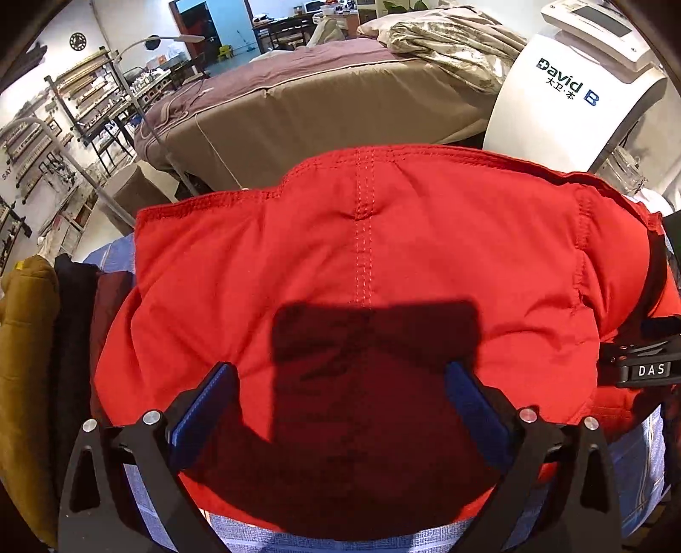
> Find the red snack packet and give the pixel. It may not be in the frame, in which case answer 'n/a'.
n/a
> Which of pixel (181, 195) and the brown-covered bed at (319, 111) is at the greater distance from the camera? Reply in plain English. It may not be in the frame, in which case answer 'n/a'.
Of pixel (181, 195) and the brown-covered bed at (319, 111), the more remote from the camera is pixel (181, 195).
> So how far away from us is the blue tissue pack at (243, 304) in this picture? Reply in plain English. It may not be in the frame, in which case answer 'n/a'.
n/a
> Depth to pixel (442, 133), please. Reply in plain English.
The distance from the camera to pixel (442, 133) comes out to 101.0 centimetres.
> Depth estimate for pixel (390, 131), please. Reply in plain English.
From the viewpoint of this photo, pixel (390, 131) is 95.7 centimetres away.
